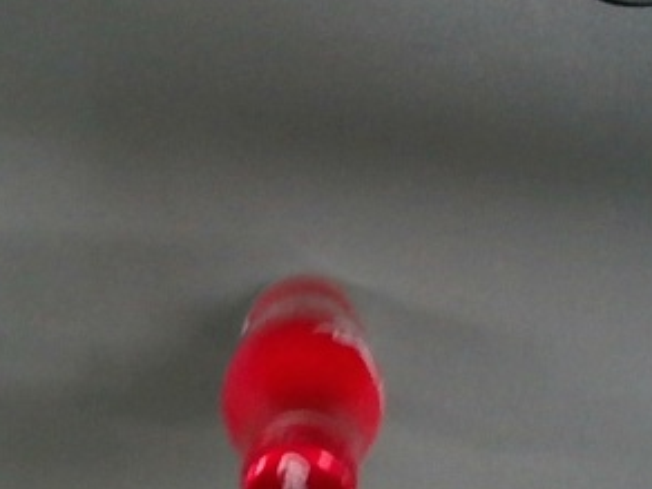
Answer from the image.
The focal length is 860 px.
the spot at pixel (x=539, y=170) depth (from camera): 37.6 centimeters
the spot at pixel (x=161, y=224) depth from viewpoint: 37.3 centimeters
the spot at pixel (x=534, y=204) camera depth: 37.8 centimeters
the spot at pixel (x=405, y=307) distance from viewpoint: 38.0 centimeters
